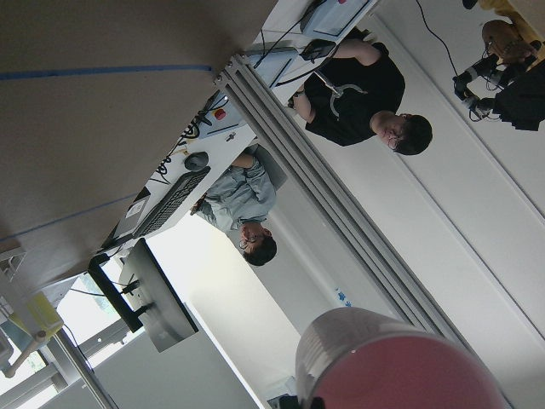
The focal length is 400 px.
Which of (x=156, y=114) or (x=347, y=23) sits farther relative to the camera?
(x=347, y=23)

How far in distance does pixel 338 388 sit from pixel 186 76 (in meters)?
0.53

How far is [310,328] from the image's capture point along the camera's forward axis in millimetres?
223

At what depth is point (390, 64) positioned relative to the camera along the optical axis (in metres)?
1.90

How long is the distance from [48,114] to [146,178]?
1.292 ft

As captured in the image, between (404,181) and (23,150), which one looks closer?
(23,150)

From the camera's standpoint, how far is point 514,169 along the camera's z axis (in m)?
2.18

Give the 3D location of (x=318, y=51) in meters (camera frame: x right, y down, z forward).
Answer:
(0.129, -0.443, 1.130)

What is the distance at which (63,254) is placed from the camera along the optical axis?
940mm

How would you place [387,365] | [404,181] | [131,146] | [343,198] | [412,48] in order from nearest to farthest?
[387,365] < [343,198] < [131,146] < [412,48] < [404,181]

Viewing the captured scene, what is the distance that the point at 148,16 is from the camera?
0.45 meters

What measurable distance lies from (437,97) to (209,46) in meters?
2.02

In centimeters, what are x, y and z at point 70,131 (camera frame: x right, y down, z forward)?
(-27.7, -10.3, 54.1)

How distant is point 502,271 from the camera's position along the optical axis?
7.816 feet

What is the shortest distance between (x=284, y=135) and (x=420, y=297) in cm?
32.6

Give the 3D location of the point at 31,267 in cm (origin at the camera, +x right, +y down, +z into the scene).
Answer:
(-53.5, 13.4, 87.4)

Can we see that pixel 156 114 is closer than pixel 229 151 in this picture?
Yes

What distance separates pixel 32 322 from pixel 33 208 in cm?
20.3

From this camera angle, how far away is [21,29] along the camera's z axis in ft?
1.18

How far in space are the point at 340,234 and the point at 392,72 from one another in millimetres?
1511

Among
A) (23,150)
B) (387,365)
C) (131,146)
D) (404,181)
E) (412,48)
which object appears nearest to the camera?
(387,365)

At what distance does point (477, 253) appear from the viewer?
2.42 meters

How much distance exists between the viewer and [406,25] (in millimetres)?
2245
